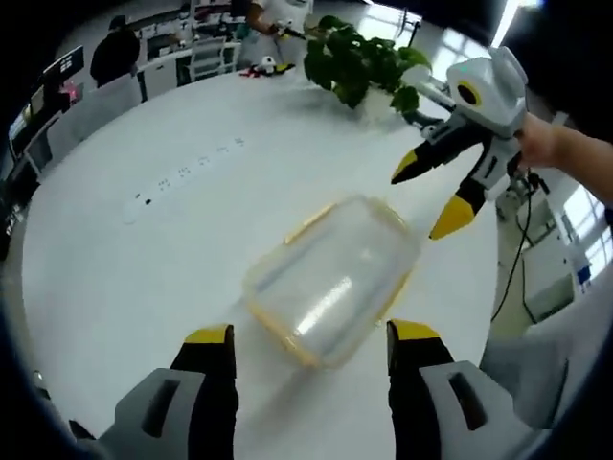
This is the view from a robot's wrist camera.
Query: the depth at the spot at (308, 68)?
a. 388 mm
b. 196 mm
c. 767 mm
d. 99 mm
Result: a. 388 mm
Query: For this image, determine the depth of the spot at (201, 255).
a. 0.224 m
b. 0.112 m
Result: a. 0.224 m
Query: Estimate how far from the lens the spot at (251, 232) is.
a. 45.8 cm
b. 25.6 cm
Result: b. 25.6 cm
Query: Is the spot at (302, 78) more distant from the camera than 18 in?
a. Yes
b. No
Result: a. Yes
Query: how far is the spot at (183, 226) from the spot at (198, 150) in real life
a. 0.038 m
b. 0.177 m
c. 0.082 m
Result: b. 0.177 m
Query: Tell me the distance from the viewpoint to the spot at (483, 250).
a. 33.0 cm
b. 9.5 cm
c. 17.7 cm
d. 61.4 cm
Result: a. 33.0 cm
